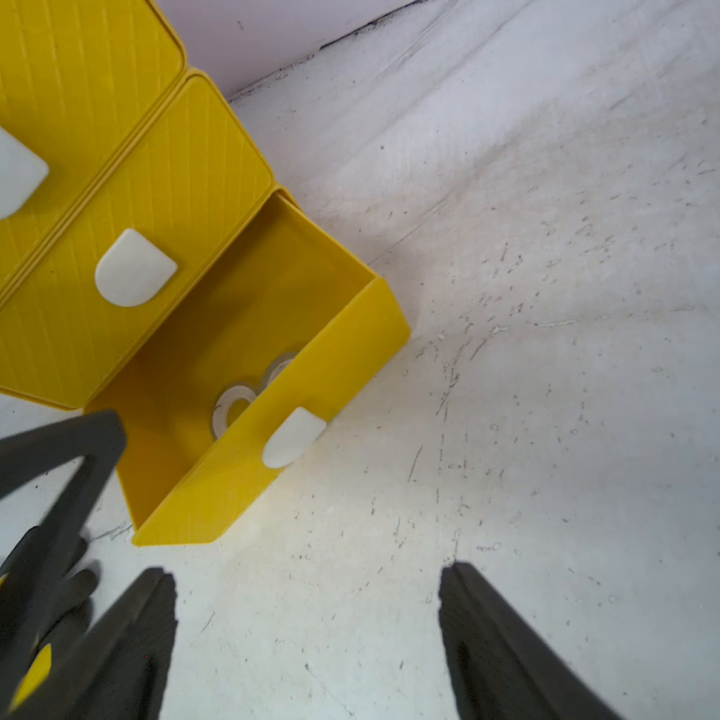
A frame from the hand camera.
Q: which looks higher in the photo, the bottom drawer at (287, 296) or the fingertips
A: the bottom drawer at (287, 296)
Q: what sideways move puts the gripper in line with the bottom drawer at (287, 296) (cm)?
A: left by 1.4 centimetres
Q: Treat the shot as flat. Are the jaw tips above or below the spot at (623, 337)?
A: below
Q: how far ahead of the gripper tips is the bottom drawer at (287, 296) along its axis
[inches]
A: 9.1 inches
